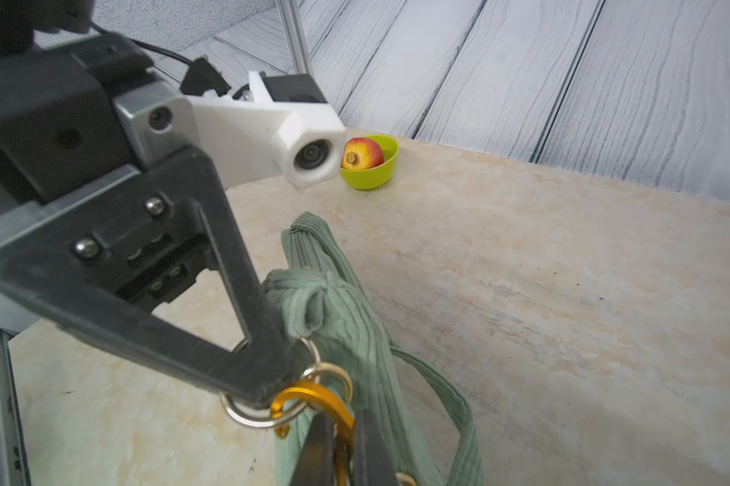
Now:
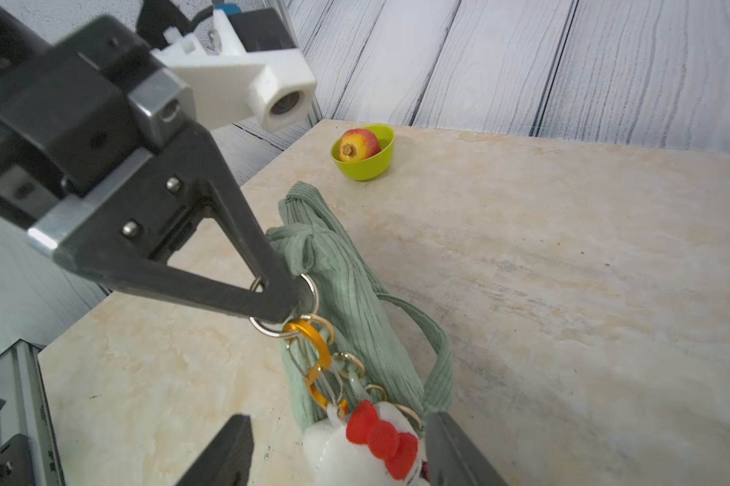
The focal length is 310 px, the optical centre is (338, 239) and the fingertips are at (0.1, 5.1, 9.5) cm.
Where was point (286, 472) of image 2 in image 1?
out of view
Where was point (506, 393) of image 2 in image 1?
[499, 421]
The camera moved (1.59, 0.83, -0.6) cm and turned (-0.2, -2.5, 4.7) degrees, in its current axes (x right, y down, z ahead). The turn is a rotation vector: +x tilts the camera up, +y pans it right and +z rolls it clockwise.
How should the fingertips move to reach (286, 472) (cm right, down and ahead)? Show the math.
Same point in image 1: out of view, so can't triangulate
Depth ~ 26.3 cm
Right of the camera ~ -4.4 cm
Down from the camera ~ 18.5 cm
From the fingertips = (right, down, depth) - fingertips = (-4.4, 18.5, 26.3) - (0.1, 5.1, 9.5) = (-4.5, 13.4, 16.8) cm
Would closing now pinch that exact spot? no
